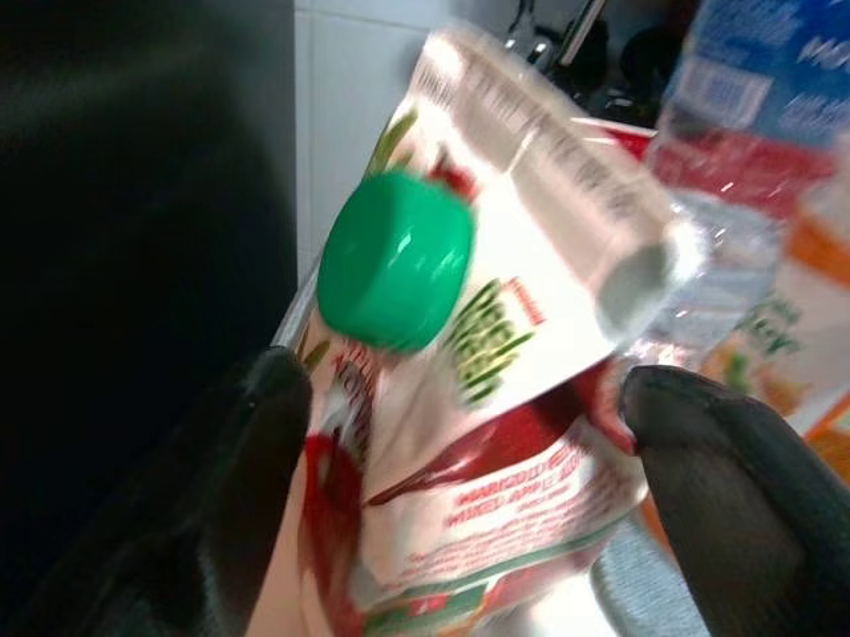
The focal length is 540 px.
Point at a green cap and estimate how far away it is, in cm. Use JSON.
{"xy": [396, 260], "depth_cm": 8.8}
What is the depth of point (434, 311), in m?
0.090
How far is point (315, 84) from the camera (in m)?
0.543
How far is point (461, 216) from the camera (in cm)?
8.9
